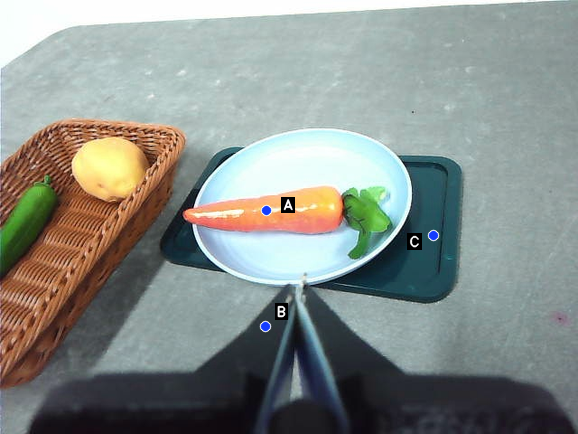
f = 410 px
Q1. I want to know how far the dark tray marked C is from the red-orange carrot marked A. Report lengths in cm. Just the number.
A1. 14.3

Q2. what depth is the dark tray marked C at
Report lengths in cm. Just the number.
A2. 34.6

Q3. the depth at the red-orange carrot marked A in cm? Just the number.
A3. 34.5

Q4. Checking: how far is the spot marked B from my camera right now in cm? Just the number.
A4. 9.8

